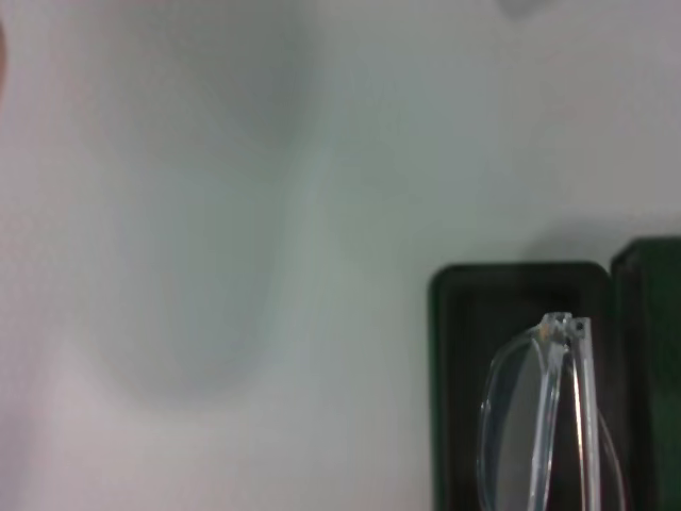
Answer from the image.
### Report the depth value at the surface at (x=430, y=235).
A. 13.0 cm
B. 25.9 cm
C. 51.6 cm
B. 25.9 cm

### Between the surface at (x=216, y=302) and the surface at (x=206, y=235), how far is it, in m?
0.027 m

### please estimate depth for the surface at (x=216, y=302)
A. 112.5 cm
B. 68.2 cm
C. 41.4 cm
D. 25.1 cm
D. 25.1 cm

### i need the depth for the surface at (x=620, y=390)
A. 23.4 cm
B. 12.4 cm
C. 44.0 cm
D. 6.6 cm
A. 23.4 cm

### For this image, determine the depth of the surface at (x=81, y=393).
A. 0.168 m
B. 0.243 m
B. 0.243 m

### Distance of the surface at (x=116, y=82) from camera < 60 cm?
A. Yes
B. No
A. Yes

